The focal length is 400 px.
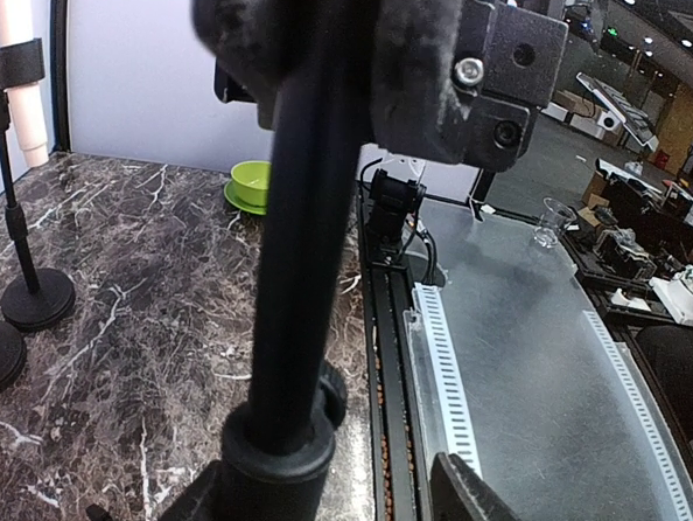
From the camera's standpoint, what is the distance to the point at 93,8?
62.4cm

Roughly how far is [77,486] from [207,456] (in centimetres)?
13.5

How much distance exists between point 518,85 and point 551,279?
2.535ft

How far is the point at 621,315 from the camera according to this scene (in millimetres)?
696

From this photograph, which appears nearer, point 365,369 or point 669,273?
point 365,369

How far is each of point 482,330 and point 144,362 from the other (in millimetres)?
474

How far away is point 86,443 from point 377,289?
44.7cm

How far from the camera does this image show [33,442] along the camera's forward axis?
0.932ft

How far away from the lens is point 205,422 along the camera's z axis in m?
0.371

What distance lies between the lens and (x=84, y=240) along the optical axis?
0.534 metres

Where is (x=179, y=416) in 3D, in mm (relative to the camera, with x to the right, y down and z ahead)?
(-172, 161, 367)

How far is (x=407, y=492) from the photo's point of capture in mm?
360

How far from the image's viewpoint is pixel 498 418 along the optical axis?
0.455 metres

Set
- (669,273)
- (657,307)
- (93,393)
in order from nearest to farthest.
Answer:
1. (93,393)
2. (657,307)
3. (669,273)

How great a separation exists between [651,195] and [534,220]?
3.084 meters

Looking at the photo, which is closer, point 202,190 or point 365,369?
point 365,369

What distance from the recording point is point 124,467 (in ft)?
0.995

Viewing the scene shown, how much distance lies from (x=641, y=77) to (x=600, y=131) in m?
5.742

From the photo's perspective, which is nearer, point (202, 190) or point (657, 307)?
point (202, 190)

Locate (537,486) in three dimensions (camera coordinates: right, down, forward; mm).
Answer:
(227, 262, 382)

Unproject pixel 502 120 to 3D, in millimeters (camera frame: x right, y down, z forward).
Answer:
(41, -37, 96)

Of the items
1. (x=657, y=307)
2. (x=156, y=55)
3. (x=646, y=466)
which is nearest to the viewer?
(x=646, y=466)

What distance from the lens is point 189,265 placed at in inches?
21.68
